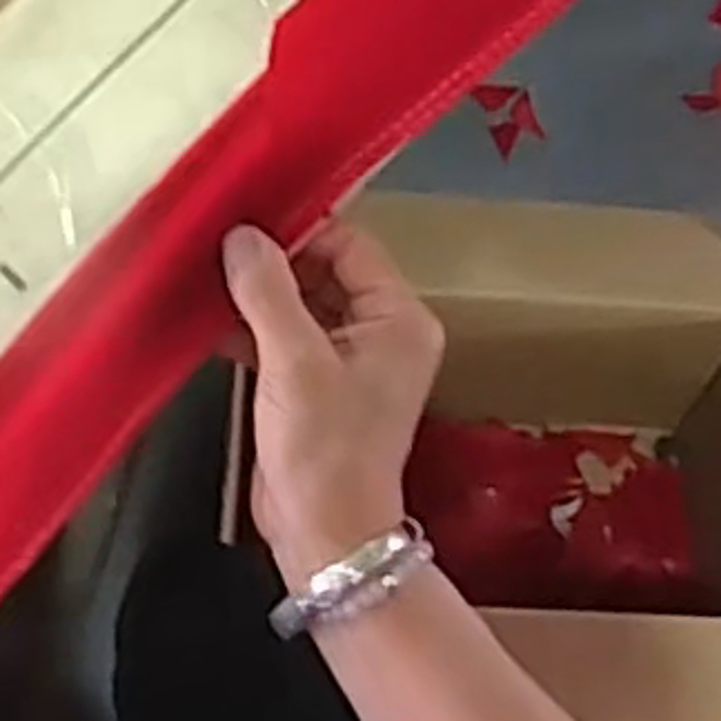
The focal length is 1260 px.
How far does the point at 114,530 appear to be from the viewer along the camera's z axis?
1133 mm

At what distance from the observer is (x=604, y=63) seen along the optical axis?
4.977ft

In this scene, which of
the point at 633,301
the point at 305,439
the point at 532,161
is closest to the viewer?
the point at 305,439

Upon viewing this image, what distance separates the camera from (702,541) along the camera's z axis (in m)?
1.266

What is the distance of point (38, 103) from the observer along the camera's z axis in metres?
0.456

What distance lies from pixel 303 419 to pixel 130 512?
2.461 feet

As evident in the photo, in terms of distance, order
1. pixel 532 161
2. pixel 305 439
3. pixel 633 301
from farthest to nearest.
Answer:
1. pixel 532 161
2. pixel 633 301
3. pixel 305 439

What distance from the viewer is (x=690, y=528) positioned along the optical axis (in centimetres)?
128.1

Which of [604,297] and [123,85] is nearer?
[123,85]

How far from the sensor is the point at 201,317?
17.39 inches

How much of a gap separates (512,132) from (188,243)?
1112 mm

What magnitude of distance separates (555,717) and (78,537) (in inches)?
30.35

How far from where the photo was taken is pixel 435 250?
127.0 centimetres

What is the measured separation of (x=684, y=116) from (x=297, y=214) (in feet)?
3.857

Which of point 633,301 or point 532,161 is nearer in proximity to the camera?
point 633,301

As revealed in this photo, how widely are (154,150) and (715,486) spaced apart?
87.8 centimetres

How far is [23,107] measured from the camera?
0.455 meters

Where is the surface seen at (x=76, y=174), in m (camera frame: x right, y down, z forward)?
(-0.103, -0.067, 0.451)

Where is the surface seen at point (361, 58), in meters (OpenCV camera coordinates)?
(0.000, -0.107, 0.443)

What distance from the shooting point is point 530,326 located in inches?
51.92

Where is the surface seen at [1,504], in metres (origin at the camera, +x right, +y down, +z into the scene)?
(-0.123, 0.049, 0.431)

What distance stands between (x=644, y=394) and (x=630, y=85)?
42.8 cm

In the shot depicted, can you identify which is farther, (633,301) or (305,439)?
(633,301)
